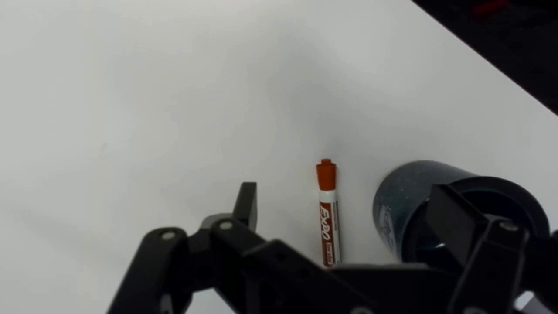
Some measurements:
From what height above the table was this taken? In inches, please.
11.8
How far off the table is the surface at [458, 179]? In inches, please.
3.5
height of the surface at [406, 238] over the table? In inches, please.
3.4
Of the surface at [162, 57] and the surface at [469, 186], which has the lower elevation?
surface at [162, 57]
